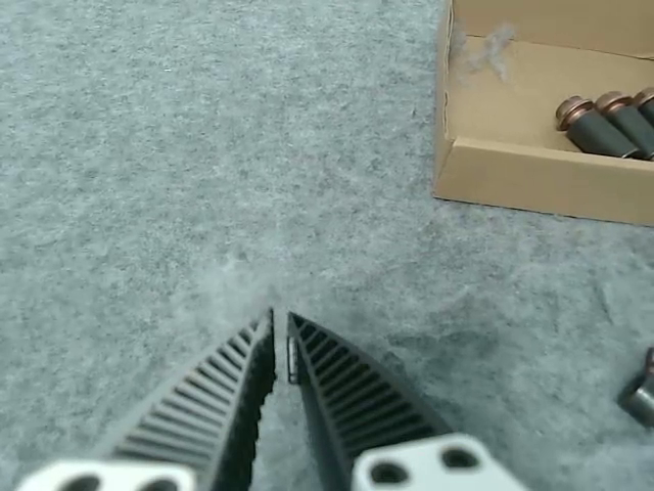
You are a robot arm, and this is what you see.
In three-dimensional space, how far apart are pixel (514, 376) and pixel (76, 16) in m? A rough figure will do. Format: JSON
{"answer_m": 0.36}
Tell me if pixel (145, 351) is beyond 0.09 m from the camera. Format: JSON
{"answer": true}
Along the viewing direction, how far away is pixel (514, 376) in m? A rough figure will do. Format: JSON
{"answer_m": 0.17}
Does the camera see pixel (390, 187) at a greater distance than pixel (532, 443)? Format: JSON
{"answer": true}
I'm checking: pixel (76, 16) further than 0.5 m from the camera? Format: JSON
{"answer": false}
